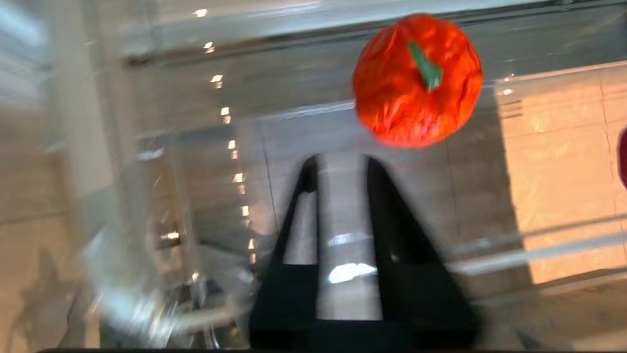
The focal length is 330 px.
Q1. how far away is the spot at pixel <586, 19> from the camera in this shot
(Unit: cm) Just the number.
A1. 30.4

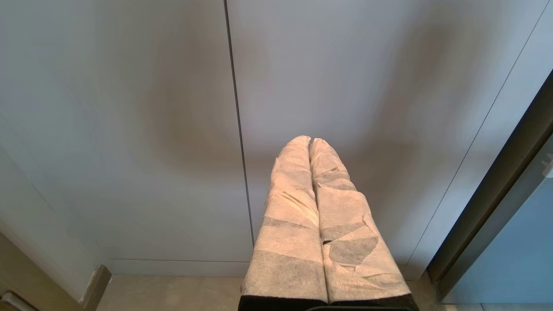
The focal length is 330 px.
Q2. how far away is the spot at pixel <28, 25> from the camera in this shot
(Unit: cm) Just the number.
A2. 49.4

